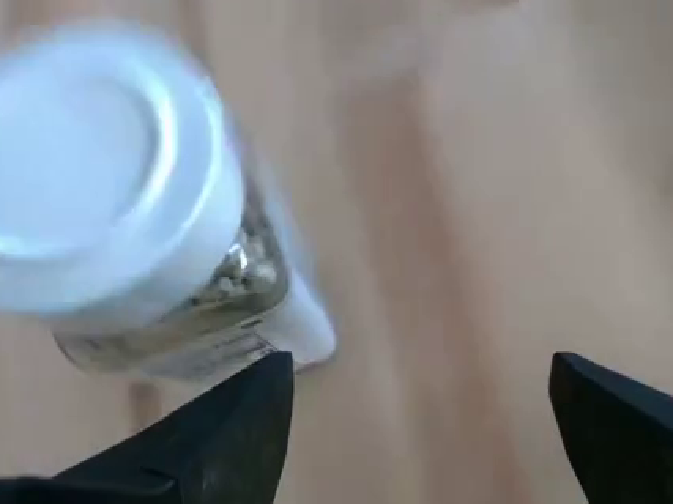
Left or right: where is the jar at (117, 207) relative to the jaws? left
